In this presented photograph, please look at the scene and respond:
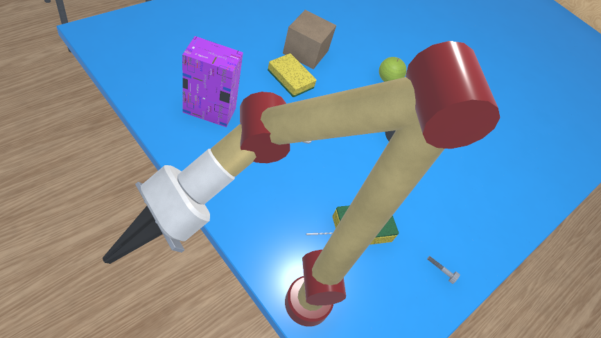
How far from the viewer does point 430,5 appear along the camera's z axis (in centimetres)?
146.5

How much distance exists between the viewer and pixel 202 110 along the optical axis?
3.255 ft

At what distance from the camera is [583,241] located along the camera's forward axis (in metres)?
2.14

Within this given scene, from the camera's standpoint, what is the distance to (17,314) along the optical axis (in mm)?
1487

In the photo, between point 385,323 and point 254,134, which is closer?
point 254,134

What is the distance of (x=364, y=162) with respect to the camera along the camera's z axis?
1037 mm

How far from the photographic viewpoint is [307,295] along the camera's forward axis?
697mm

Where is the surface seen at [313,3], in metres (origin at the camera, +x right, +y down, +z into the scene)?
(0.038, -0.481, 1.344)

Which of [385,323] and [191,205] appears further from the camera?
[385,323]

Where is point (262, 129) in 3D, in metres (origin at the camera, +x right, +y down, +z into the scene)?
(-0.046, -0.047, 0.555)

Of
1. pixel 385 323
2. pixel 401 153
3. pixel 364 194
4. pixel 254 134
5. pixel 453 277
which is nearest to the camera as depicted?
pixel 401 153

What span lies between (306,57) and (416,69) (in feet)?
2.60

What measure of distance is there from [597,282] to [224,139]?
207.5cm

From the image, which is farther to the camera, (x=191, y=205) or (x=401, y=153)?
(x=191, y=205)

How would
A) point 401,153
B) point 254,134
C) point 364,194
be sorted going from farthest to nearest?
point 254,134 > point 364,194 > point 401,153

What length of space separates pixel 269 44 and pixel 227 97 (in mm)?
322

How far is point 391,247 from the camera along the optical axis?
0.93m

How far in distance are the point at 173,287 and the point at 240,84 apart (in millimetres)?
876

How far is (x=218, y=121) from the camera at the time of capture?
1.01m

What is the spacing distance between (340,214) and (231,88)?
12.97 inches

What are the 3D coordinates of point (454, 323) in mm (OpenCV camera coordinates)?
(286, 286, 859)

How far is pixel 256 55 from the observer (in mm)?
1167

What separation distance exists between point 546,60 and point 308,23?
0.79m
